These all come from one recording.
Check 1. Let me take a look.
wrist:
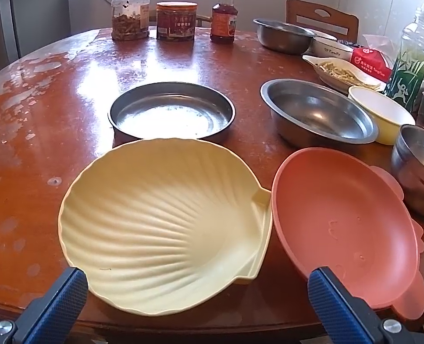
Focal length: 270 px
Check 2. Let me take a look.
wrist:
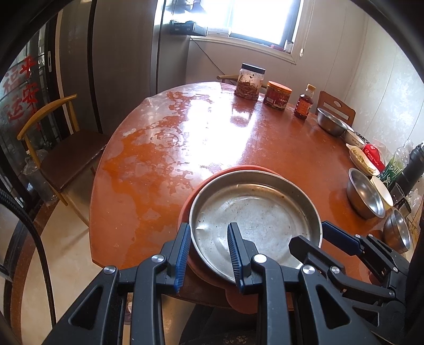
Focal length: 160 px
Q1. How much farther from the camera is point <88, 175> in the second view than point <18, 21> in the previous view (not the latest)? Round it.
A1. 40 centimetres

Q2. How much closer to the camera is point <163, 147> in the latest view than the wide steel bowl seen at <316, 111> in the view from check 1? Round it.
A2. 7 centimetres

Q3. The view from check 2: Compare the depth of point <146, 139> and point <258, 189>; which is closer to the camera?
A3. point <258, 189>

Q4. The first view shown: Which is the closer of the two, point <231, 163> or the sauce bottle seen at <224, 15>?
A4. point <231, 163>

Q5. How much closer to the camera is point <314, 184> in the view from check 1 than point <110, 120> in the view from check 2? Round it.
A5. 70 centimetres

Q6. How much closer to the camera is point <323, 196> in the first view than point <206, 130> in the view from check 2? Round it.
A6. 11 centimetres

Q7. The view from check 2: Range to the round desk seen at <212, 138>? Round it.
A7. 32 centimetres

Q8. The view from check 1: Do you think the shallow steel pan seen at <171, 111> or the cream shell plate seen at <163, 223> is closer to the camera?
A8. the cream shell plate

